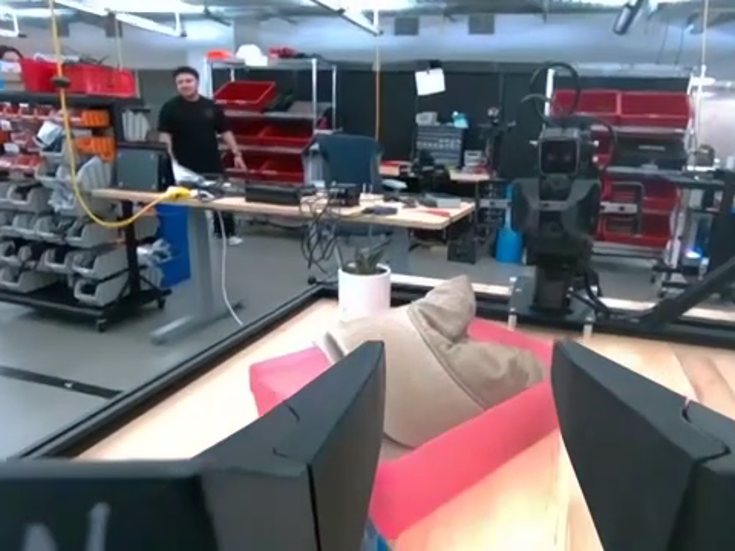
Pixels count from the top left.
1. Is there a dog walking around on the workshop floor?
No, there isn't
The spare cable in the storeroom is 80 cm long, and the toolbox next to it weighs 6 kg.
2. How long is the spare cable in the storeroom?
The spare cable is 80 cm long.
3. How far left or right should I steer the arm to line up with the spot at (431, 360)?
Left: 8 millimeters
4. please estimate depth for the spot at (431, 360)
416 millimeters
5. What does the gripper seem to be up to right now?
It seems to be reaching toward a soft beige fabric item lying on something pink.
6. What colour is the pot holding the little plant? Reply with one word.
White
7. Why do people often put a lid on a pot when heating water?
To make it boil faster
